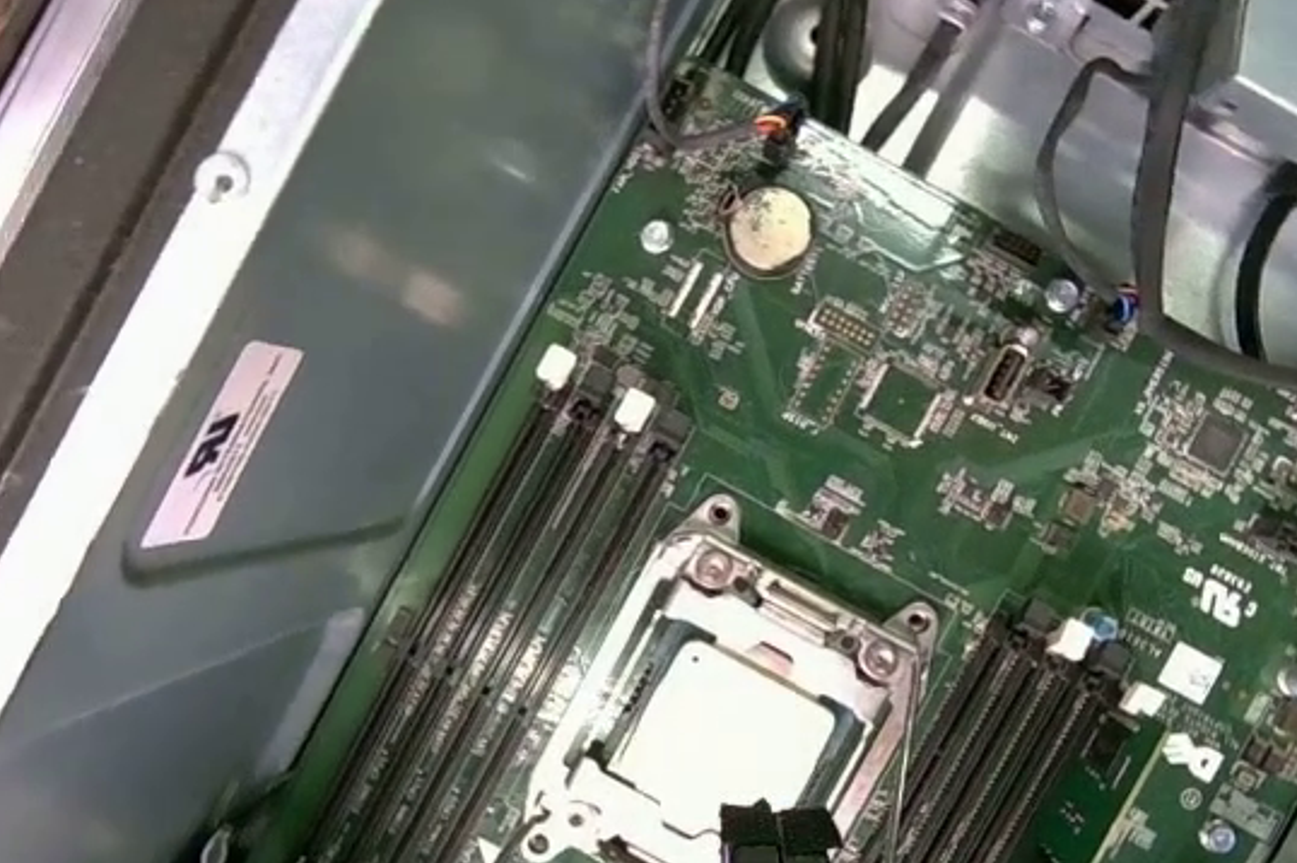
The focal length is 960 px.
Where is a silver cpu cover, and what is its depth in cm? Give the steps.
Location: (736, 685)
Edges: (592, 660), (867, 800)
Apparent size = sqrt((867 - 592)**2 + (800 - 660)**2) = 309 px
Physical size ~ 7.6 cm
Depth = focal length * physical size / apparent size = 960 * 7.6 / 309 = 23.6 cm
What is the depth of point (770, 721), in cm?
22.9
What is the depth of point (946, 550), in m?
0.24
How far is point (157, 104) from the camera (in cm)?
8.5
